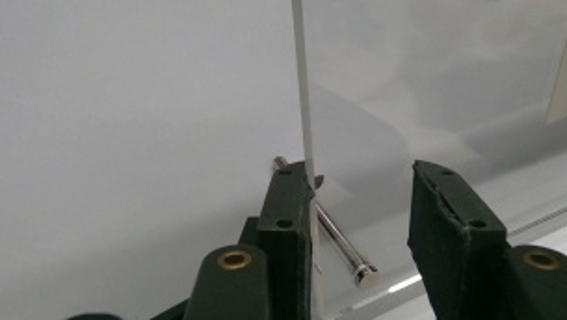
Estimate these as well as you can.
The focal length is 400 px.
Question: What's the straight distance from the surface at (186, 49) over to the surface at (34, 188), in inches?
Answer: 3.8 inches

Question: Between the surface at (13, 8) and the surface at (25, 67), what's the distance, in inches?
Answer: 1.8 inches

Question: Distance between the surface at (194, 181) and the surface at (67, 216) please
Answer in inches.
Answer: 1.8 inches

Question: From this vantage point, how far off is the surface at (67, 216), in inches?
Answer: 6.1 inches

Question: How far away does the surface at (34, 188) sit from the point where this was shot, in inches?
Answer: 6.3 inches

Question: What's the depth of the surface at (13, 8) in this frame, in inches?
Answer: 8.7 inches

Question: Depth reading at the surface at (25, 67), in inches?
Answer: 7.8 inches

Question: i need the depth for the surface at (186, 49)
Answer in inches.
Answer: 8.3 inches

